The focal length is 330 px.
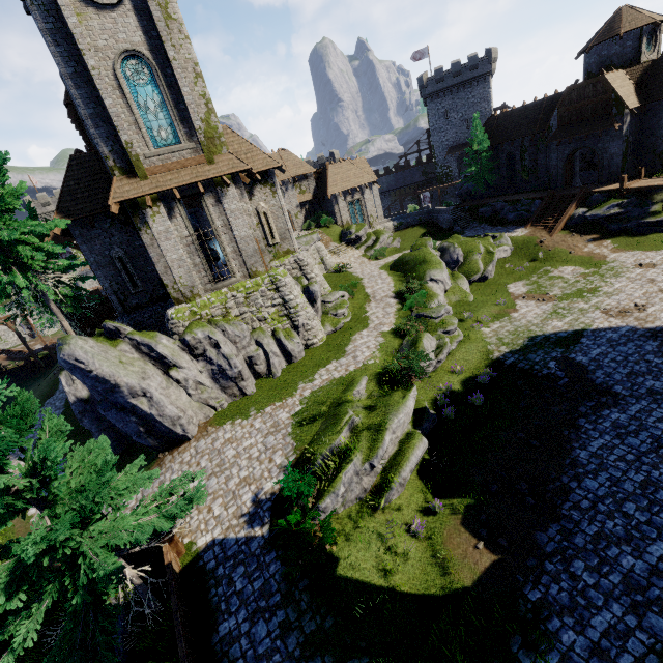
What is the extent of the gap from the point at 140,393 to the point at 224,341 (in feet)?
14.8

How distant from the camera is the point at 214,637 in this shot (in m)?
9.63

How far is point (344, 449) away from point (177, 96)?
18.0m

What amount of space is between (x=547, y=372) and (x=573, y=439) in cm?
444

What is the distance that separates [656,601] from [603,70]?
39200mm

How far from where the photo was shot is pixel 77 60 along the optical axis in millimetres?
14297

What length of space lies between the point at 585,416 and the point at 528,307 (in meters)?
10.6

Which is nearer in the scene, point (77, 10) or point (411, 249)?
point (77, 10)

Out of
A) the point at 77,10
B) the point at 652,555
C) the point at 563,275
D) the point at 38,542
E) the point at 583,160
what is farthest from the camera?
the point at 583,160

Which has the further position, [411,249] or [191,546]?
[411,249]

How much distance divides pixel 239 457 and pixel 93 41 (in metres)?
19.0

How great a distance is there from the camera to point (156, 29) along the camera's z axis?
587 inches

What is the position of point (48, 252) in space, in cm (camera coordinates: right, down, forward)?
(-1548, -433, 1811)

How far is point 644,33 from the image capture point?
93.8 feet

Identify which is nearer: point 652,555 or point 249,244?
point 652,555

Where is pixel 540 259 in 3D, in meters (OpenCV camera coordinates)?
(18.23, -6.29, 28.95)

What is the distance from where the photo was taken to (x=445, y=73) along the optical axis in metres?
52.9

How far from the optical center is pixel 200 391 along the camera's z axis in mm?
17297

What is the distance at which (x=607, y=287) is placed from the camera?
72.6ft

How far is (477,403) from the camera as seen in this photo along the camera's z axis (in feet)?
52.4

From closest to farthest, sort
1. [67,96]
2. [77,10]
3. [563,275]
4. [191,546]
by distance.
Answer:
1. [191,546]
2. [77,10]
3. [67,96]
4. [563,275]

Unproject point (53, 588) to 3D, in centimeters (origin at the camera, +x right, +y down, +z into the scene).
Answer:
(-739, 684, 881)

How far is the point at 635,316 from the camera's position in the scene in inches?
727
